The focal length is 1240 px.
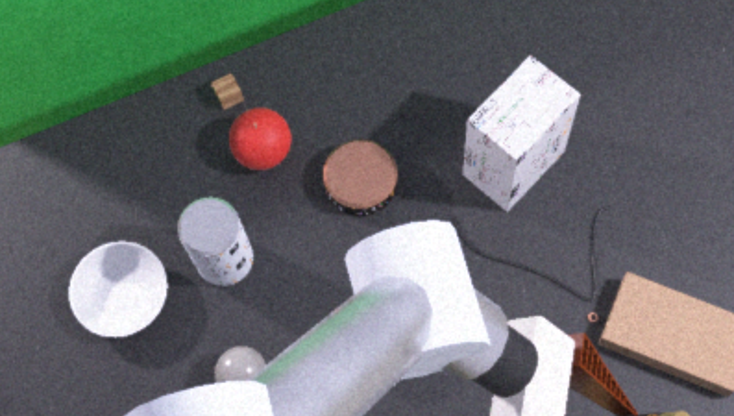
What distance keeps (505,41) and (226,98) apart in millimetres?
344

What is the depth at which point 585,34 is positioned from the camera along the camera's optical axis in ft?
4.92

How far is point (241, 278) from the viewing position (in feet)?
4.62

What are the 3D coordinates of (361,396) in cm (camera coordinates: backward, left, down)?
(-79.2, 0.4, 12.0)

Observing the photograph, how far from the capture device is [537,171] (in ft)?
4.59

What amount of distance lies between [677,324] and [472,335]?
1.747 feet

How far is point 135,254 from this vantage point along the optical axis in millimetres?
1414

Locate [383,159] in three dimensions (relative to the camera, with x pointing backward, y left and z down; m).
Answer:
(-1.420, -0.019, -0.055)

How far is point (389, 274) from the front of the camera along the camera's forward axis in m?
0.89

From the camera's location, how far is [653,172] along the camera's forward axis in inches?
56.62

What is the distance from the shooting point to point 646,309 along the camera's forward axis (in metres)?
1.35

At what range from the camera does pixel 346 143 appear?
1430 millimetres
